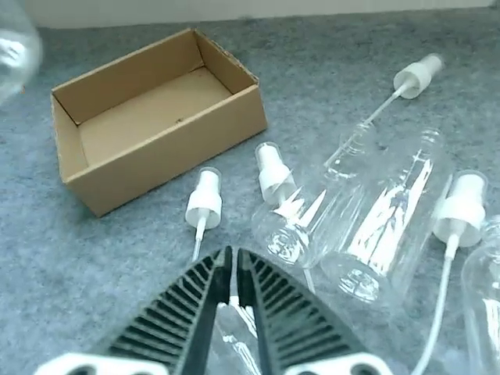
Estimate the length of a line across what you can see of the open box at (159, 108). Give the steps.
Actual span ≈ 15.7 cm
Edges: (58, 162), (243, 65)
Apparent span = √((243 − 58)² + (162 − 65)²) = 209 px
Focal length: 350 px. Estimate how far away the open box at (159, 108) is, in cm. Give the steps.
Depth = focal length × actual span ÷ apparent span = 350 × 15.7 ÷ 209 = 26.3 cm
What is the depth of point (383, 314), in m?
0.176
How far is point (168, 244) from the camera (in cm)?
23.5
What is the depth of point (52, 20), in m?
0.575
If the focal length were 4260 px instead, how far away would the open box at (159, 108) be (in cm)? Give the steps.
Depth = focal length × actual span ÷ apparent span = 4260 × 15.7 ÷ 209 = 320.0 cm
